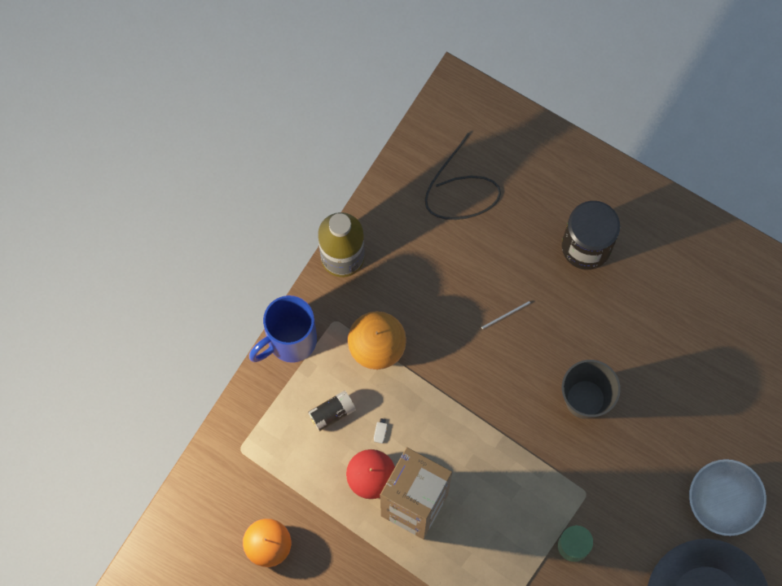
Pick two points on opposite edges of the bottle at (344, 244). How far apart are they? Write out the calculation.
Physical span ~ 6.2 cm
Endpoints: (320, 247), (363, 242)
Span in pixels = sqrt((363 - 320)**2 + (247 - 242)**2) = 43 px
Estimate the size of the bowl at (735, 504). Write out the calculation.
Physical span ~ 10.7 cm
Endpoints: (700, 469), (755, 524)
Span in pixels = sqrt((755 - 700)**2 + (524 - 469)**2) = 78 px
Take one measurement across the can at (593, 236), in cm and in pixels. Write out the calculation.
Physical span ~ 7.1 cm
Endpoints: (566, 227), (614, 243)
Span in pixels = sqrt((614 - 566)**2 + (243 - 227)**2) = 51 px
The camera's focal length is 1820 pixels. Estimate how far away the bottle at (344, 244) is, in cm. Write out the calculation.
Distance = focal length * physical span / span in pixels = 1820 * 6.2 / 43 = 262.4 cm
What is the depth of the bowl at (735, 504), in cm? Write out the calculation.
Distance = focal length * physical span / span in pixels = 1820 * 10.7 / 78 = 249.7 cm
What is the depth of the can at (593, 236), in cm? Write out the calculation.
Distance = focal length * physical span / span in pixels = 1820 * 7.1 / 51 = 253.4 cm
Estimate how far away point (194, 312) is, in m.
3.283
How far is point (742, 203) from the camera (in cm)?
333.8
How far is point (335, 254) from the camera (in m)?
2.564
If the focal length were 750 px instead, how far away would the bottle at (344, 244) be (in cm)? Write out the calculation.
Distance = focal length * physical span / span in pixels = 750 * 6.2 / 43 = 108.1 cm
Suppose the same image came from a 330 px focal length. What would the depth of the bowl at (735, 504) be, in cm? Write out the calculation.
Distance = focal length * physical span / span in pixels = 330 * 10.7 / 78 = 45.3 cm
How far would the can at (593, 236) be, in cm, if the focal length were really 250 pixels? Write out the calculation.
Distance = focal length * physical span / span in pixels = 250 * 7.1 / 51 = 34.8 cm
